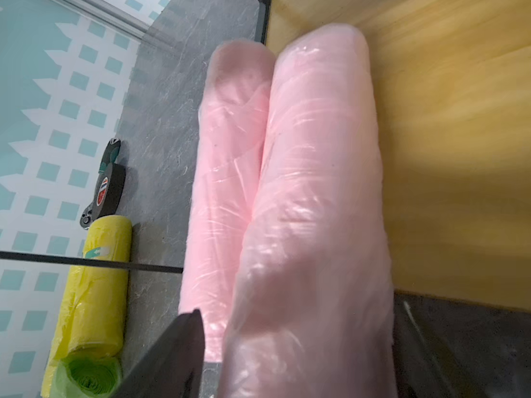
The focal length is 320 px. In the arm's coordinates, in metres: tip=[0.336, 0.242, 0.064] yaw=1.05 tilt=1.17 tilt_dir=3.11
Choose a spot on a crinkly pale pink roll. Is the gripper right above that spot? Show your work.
Crinkly pale pink roll: pixel (313, 225)
Where the gripper would land: (295, 338)
Error right in the picture ≈ 0.015 m
Error up in the picture ≈ 0.027 m
Picture right, in the arm's axes = (cos(yaw), sin(yaw)) = (cos(1.05), sin(1.05)) = (0.498, 0.867)
Picture up, in the arm's axes = (-sin(yaw), cos(yaw)) = (-0.867, 0.498)
Move = error right × picture right + error up × picture up = 0.015 × (0.498, 0.867) + 0.027 × (-0.867, 0.498) = (-0.016, 0.026) m
Goal = tip + move = (0.336, 0.242) + (-0.016, 0.026) = (0.320, 0.268) m
Length of the move = √((-0.016)² + 0.026²) = 0.031 m
Lined up (within 0.02 m)? 0.031 ≥ 0.02, so no
